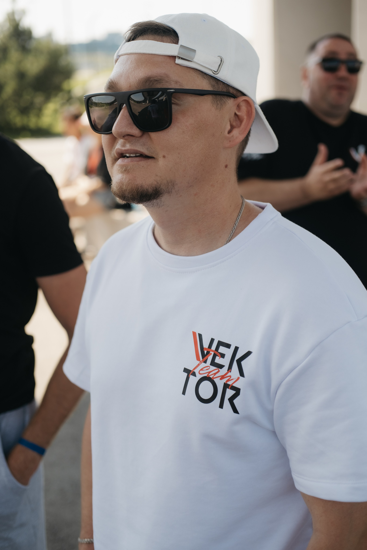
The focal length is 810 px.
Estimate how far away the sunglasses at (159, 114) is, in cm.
99.7
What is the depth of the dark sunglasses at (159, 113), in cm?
99.7
